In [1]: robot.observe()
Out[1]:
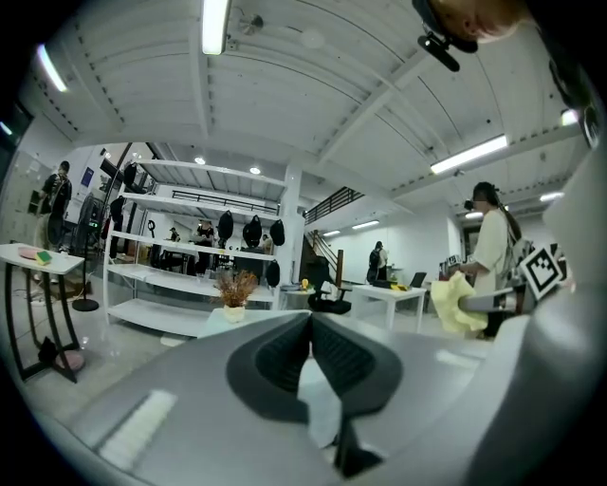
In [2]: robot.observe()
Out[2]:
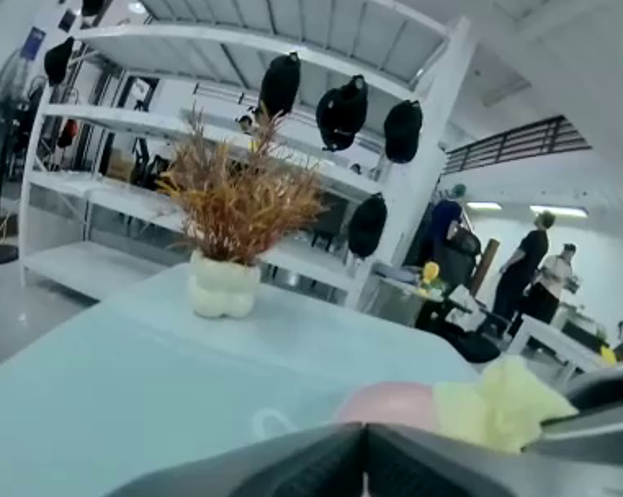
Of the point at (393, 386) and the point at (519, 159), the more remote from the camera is the point at (519, 159).
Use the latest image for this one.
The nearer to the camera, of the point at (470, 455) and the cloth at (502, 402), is the point at (470, 455).
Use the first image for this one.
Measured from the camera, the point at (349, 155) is 2.2 meters away.
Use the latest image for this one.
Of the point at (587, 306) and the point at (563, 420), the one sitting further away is the point at (587, 306).
